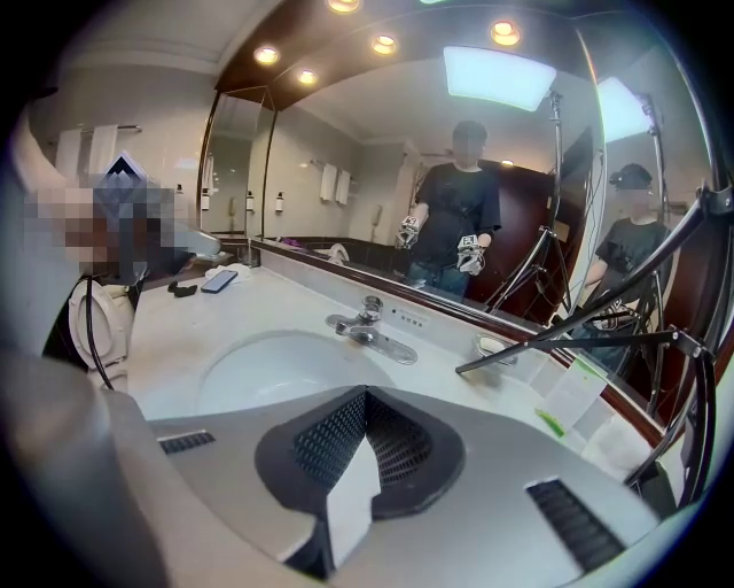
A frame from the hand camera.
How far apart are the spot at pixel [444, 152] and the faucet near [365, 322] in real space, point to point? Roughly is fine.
about 214 cm
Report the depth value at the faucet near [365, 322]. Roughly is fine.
about 39 cm
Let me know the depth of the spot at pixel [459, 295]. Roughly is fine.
about 103 cm
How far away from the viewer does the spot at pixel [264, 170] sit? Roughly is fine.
about 103 cm
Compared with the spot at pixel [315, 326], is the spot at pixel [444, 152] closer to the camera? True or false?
false
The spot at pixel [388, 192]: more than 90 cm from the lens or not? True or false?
true
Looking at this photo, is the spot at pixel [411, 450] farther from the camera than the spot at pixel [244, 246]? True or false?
false
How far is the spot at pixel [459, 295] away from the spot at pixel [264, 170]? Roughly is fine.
about 170 cm
